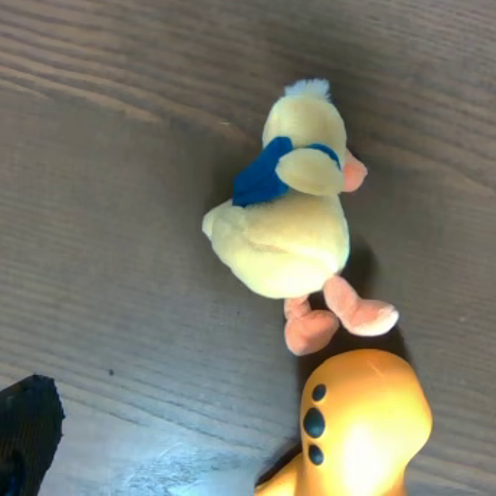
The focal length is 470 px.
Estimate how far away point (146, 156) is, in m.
0.29
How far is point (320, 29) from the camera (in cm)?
31.6
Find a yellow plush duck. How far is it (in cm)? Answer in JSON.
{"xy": [276, 229], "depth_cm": 22.8}
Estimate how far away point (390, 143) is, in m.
0.31
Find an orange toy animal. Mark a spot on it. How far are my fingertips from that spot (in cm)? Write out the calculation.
Where the fingertips would meet: at (269, 403), depth ≈ 9.5 cm
Orange toy animal: at (365, 411), depth ≈ 21.9 cm
Forward = object depth - fingertip depth = 21.9 - 9.5 = 12.4 cm
Right of the fingertips ≈ 4.4 cm
Down from the fingertips ≈ 4.8 cm
Straight-line distance = √(forward² + right² + down²) = √(12.4² + 4.4² + 4.8²) = 14.0 cm
